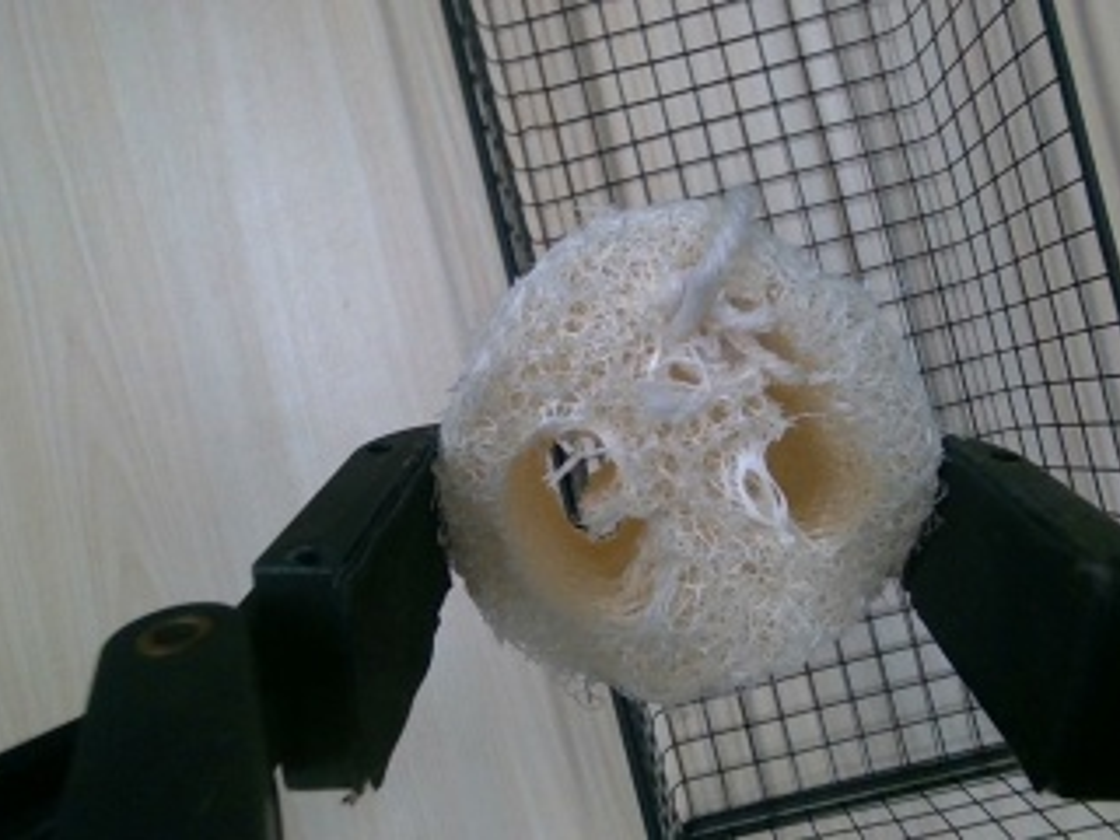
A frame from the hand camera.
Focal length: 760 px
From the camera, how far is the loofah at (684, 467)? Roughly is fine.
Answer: 8 cm
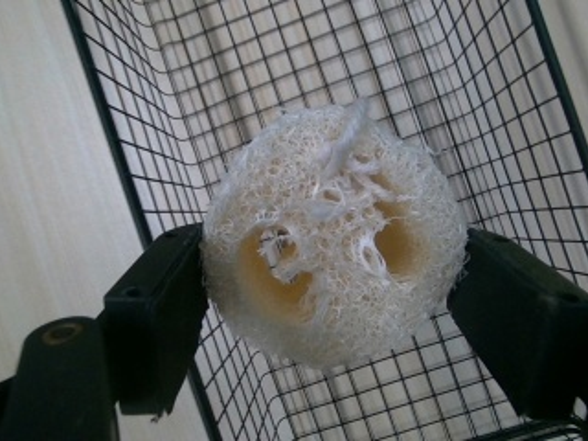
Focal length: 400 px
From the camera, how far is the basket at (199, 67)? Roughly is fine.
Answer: 21 cm
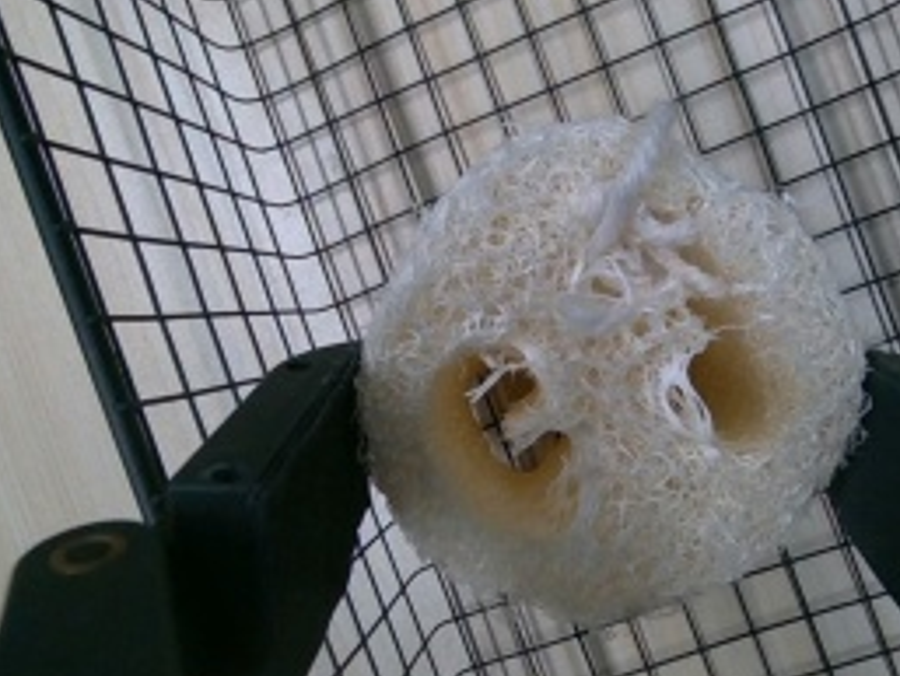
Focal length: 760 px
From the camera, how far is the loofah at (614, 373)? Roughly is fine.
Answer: 7 cm
